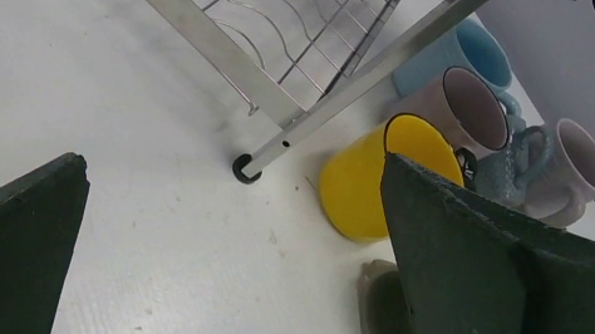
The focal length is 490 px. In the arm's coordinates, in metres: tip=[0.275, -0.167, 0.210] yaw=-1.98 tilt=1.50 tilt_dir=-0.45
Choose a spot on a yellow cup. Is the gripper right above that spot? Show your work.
Yellow cup: at (355, 188)
Where the gripper would land: (66, 297)
Gap right in the picture ~ 0.192 m
Gap up in the picture ~ 0.097 m
Picture right, in the arm's axes = (cos(yaw), sin(yaw)) = (cos(-1.98), sin(-1.98)) = (-0.398, -0.917)
Picture up, in the arm's axes = (-sin(yaw), cos(yaw)) = (0.917, -0.398)
Move = gap right * picture right + gap up * picture up = 0.192 * (-0.398, -0.917) + 0.097 * (0.917, -0.398) = (0.013, -0.215) m
New position = tip + move = (0.275, -0.167) + (0.013, -0.215) = (0.288, -0.382) m
Distance to move = sqrt(0.013**2 + (-0.215)**2) = 0.215 m
Lined up (within 0.02 m)? 0.215 >= 0.02, so no
